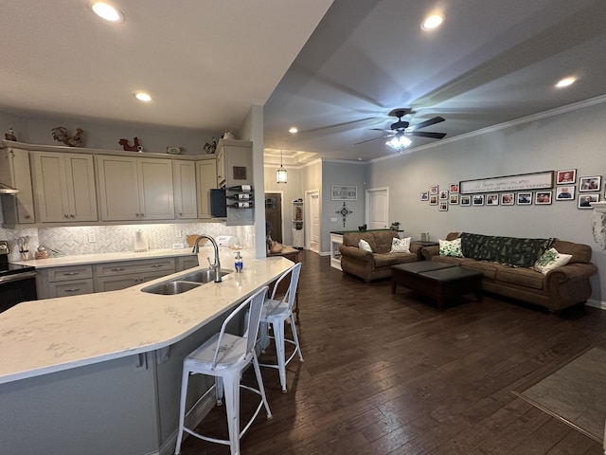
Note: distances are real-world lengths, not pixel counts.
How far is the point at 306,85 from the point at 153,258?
10.1 ft

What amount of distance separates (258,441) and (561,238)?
5.26m

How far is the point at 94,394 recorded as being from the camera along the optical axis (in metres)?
1.24

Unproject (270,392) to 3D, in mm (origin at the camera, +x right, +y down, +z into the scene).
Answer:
(-273, 1379, 2006)

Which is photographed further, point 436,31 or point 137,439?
point 436,31

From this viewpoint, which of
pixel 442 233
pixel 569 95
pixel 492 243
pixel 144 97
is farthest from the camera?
pixel 442 233

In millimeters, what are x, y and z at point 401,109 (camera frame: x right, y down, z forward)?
(1546, -1842, 3756)

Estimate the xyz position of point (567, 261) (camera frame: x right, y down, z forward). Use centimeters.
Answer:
(386, 49, 351)

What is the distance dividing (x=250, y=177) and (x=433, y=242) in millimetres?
4929

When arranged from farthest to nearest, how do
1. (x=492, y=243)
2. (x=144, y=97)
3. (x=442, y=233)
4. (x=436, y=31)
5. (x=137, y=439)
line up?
1. (x=442, y=233)
2. (x=492, y=243)
3. (x=144, y=97)
4. (x=436, y=31)
5. (x=137, y=439)

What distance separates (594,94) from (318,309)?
493 centimetres

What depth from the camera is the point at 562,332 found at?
9.50ft

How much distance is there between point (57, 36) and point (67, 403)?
7.89ft

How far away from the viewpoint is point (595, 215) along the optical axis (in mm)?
3422

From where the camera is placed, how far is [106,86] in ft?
8.11

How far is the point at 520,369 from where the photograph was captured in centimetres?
226

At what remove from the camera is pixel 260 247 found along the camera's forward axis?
310cm

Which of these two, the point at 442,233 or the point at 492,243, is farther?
the point at 442,233

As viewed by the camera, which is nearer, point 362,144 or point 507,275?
point 507,275

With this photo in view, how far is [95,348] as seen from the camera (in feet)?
3.59

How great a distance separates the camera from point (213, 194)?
3299 millimetres

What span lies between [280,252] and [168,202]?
193 centimetres

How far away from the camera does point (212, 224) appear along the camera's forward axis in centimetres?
420
